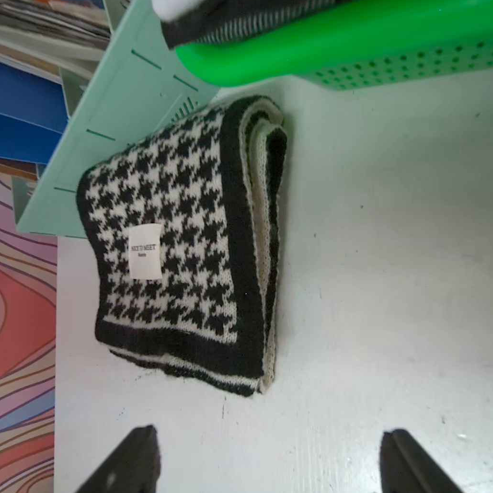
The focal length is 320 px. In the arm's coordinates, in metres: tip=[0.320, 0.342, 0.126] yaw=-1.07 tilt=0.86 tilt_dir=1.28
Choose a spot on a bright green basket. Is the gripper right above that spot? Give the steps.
Bright green basket: pixel (439, 26)
Where the gripper would land: (405, 379)
Offset right in the image ≈ 0.044 m
Offset up in the image ≈ 0.113 m
Image right, in the arm's axes = (cos(yaw), sin(yaw)) = (cos(-1.07), sin(-1.07)) = (0.480, -0.877)
Image up, in the arm's axes = (-sin(yaw), cos(yaw)) = (0.877, 0.480)
Move = offset right × image right + offset up × image up = 0.044 × (0.480, -0.877) + 0.113 × (0.877, 0.480) = (0.120, 0.016) m
New position = tip + move = (0.320, 0.342) + (0.120, 0.016) = (0.440, 0.358) m
Length of the move = √(0.120² + 0.016²) = 0.121 m
Lined up (within 0.02 m)? 0.121 ≥ 0.02, so no
